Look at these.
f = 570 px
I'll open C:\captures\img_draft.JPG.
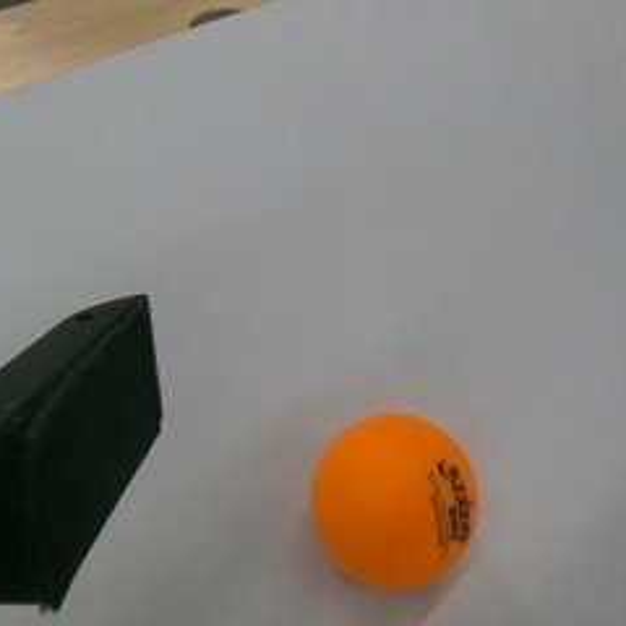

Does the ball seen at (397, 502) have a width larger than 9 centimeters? no
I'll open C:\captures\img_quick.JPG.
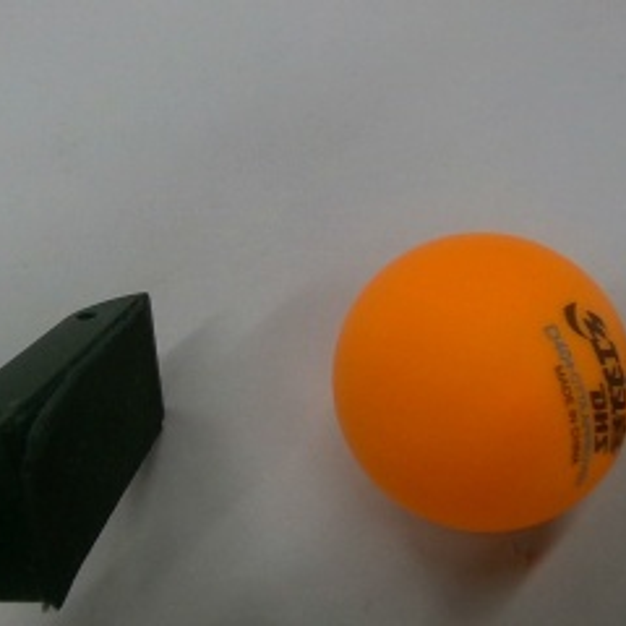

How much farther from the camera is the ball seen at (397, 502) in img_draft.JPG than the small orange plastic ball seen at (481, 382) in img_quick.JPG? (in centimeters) 5.8
